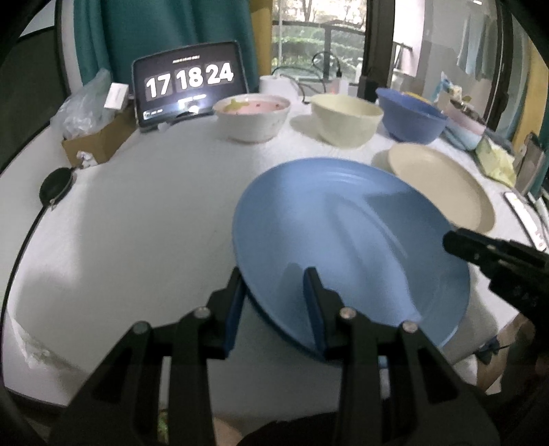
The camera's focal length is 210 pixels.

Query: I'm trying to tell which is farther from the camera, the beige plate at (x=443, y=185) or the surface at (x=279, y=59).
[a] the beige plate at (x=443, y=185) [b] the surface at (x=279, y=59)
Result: [b]
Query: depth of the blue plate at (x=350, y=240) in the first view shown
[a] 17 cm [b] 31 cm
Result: [a]
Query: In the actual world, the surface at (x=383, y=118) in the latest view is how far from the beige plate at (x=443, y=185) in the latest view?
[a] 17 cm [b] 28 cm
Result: [a]
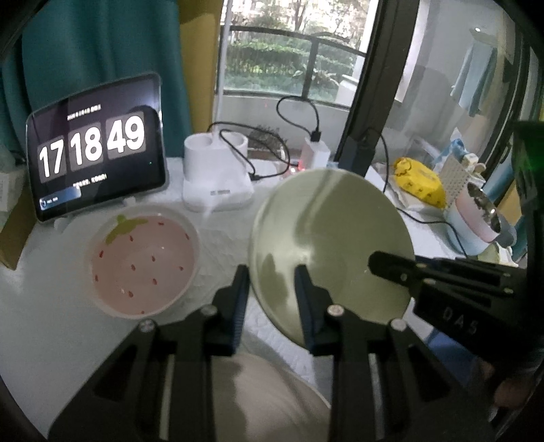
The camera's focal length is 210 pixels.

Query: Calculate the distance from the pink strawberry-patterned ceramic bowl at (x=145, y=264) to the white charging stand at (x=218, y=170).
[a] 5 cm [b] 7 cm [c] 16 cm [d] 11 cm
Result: [c]
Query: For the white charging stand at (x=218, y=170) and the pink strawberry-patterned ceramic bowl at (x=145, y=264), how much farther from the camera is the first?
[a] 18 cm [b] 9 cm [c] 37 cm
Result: [b]
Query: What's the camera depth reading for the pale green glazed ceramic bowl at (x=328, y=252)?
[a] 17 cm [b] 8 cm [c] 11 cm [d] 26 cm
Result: [a]
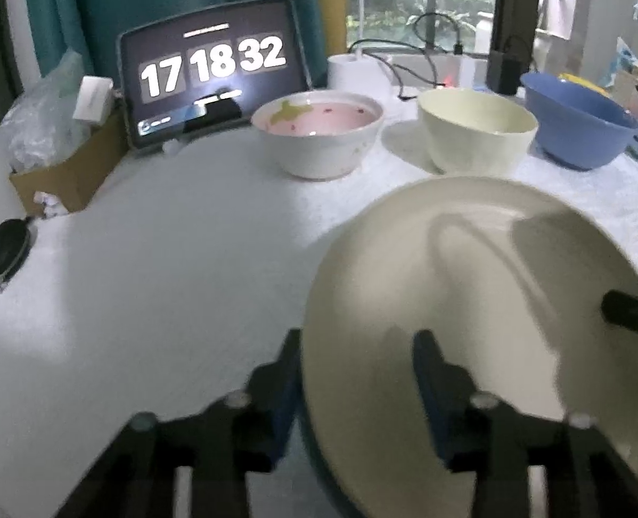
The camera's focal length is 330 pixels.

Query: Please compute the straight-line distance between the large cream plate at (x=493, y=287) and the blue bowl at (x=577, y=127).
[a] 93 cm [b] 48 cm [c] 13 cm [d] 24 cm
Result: [d]
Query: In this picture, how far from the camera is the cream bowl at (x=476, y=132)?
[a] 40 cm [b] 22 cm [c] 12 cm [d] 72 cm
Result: [b]
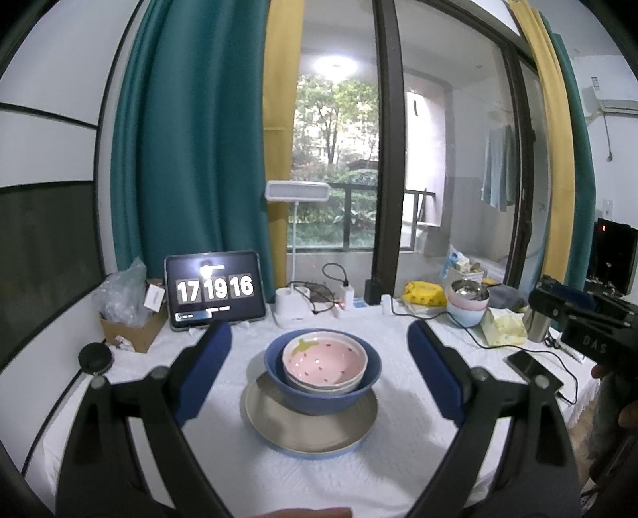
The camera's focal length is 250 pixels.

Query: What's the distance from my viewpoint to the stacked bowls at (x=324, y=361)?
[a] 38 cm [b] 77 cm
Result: [a]
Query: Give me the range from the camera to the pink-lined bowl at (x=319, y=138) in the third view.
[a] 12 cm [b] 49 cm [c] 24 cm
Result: [c]
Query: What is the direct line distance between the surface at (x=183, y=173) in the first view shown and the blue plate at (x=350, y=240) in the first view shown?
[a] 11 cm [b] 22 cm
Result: [b]
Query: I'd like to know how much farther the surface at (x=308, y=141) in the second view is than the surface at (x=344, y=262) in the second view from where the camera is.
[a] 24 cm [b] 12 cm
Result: [b]
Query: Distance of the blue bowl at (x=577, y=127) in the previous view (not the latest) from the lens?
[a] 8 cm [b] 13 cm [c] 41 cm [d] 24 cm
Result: [d]
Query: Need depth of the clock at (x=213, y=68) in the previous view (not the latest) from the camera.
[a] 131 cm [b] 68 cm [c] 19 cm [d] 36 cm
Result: [d]
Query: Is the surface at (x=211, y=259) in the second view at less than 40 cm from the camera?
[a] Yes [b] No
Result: [a]
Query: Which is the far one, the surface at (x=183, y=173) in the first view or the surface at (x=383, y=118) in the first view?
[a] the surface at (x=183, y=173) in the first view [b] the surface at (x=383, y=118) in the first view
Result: [b]
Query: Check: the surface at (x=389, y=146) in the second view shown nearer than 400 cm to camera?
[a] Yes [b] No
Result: [a]
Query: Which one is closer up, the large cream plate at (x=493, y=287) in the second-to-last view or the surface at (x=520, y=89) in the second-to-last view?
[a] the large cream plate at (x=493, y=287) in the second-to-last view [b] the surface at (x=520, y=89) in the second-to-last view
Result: [a]
